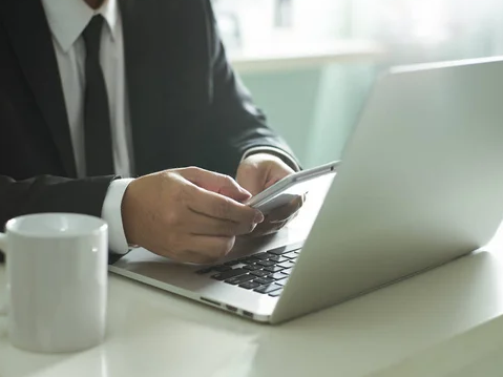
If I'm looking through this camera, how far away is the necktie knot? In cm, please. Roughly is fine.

178

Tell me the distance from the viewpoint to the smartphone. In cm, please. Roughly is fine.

129

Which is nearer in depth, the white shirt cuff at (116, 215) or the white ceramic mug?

white ceramic mug

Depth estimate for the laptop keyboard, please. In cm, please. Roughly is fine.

132

